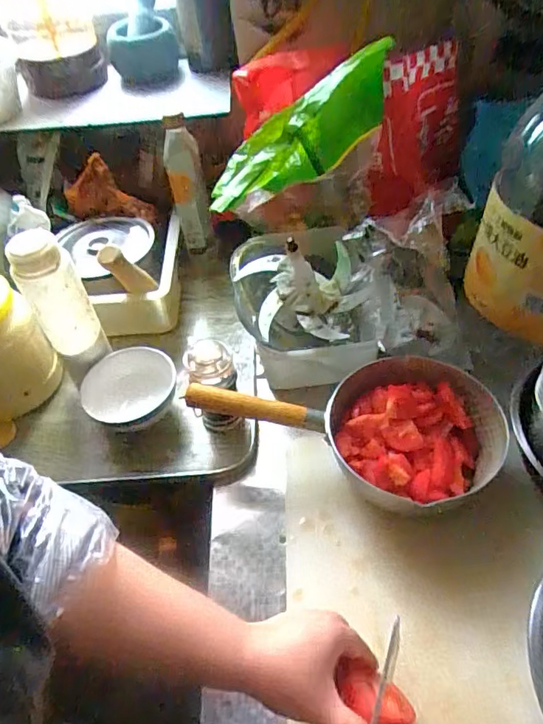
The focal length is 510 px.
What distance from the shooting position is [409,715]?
0.395 metres

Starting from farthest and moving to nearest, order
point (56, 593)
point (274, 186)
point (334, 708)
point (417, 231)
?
point (274, 186)
point (417, 231)
point (334, 708)
point (56, 593)

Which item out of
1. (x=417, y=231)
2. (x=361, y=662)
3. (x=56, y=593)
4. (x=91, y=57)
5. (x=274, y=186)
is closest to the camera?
(x=56, y=593)

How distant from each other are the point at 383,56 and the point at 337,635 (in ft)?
1.860

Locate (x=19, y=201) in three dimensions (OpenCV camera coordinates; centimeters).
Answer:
(-38.0, -24.2, 76.3)

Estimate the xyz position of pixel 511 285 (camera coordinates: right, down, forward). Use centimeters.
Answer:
(28.4, -9.0, 59.8)

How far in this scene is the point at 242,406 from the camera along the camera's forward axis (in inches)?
21.26

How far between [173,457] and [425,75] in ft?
1.938

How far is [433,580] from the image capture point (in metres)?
0.504

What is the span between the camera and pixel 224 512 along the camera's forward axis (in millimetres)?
579

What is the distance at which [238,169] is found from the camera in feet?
1.833

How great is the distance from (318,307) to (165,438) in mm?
256

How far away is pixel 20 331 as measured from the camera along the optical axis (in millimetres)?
651

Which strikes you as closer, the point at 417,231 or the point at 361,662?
the point at 361,662

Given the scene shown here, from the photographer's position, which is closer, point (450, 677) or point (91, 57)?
point (450, 677)

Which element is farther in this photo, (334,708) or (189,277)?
(189,277)

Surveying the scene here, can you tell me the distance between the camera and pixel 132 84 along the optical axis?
35.19 inches

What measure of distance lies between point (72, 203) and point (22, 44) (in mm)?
256

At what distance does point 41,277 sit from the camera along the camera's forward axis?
1.823ft

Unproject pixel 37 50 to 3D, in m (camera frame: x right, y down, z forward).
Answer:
(-0.379, -0.506, 0.821)

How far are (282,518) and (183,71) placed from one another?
0.793 metres

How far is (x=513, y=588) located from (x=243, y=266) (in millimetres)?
467

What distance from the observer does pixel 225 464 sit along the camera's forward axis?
1.983 feet
